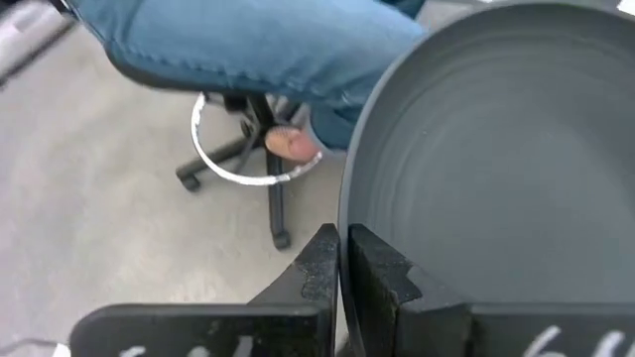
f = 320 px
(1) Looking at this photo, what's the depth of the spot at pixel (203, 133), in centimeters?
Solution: 111.4 cm
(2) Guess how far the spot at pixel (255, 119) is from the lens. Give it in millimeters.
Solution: 976 mm
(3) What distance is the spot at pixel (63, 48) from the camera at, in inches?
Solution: 55.6 in
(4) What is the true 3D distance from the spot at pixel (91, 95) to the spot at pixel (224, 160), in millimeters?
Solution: 729 mm
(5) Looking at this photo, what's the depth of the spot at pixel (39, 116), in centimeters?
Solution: 127.0 cm
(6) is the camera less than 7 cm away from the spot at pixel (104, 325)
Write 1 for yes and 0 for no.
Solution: 1
